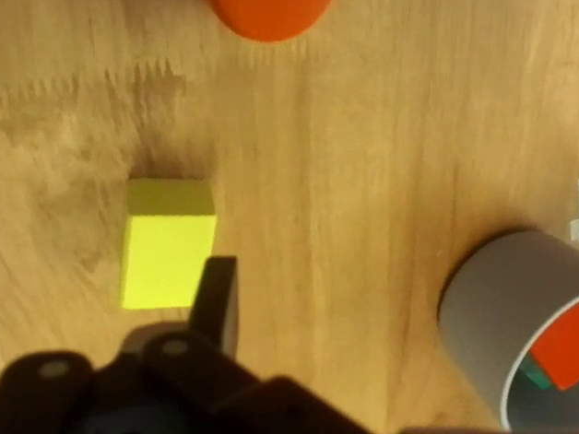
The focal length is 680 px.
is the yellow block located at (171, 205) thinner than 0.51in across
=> No
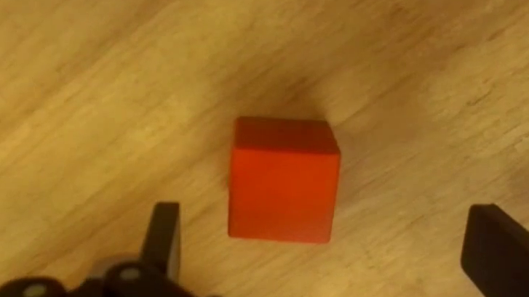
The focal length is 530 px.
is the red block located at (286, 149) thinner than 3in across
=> Yes
